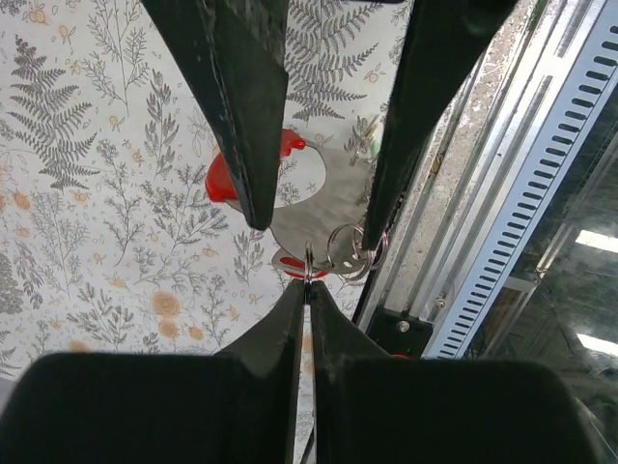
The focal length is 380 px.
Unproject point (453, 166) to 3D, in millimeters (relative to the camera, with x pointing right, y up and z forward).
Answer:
(136, 67, 358)

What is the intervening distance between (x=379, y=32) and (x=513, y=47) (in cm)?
11.2

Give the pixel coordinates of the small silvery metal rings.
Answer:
(352,253)

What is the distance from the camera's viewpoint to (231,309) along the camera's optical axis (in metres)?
0.472

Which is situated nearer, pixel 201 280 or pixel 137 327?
pixel 201 280

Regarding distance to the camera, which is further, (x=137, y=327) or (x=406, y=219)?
(x=137, y=327)

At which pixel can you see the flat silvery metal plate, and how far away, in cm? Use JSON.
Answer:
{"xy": [323, 208], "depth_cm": 18.0}

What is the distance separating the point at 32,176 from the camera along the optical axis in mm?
429

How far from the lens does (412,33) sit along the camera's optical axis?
0.071m

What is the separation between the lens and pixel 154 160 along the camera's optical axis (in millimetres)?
400

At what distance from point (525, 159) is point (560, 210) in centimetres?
6.5

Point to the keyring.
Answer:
[307, 258]

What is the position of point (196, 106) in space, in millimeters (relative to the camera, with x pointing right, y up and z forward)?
(-113, 128, 369)

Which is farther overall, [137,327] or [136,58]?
[137,327]

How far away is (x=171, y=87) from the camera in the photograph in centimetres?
36.4

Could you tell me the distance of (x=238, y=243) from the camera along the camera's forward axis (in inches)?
16.87

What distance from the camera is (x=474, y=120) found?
1.110 feet

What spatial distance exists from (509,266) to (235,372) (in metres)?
0.417

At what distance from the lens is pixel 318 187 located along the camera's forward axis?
1.269 feet

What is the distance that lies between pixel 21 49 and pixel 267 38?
404mm
